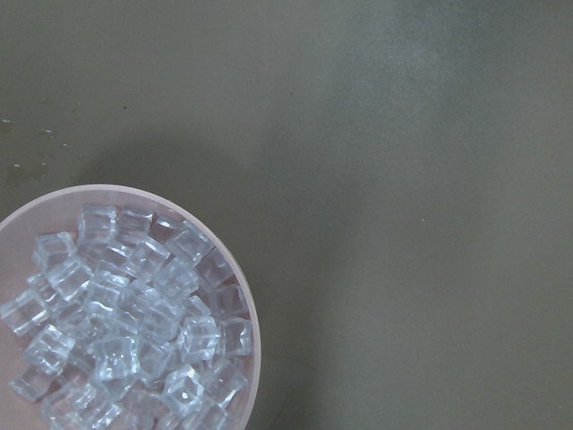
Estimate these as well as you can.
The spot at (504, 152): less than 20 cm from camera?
no
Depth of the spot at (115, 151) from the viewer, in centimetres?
Roughly 35.4 cm from the viewpoint.
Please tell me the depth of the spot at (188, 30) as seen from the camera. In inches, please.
I'd estimate 13.8 in.
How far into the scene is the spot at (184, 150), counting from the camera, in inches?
Approximately 13.7 in.
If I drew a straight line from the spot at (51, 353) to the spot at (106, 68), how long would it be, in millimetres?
Close to 234 mm.
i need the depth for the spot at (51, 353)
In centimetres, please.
It's roughly 29.3 cm from the lens.
